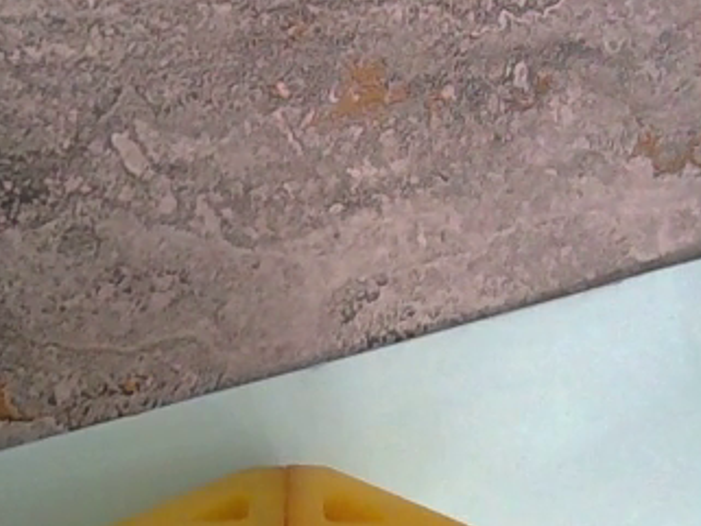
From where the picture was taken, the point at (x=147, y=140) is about 9.0 cm away.
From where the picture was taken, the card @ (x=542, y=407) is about 11.7 cm away.
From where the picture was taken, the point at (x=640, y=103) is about 12.5 cm away.
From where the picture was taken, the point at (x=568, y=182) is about 11.8 cm away.
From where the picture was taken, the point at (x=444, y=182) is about 10.9 cm away.
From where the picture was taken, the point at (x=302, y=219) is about 9.9 cm away.
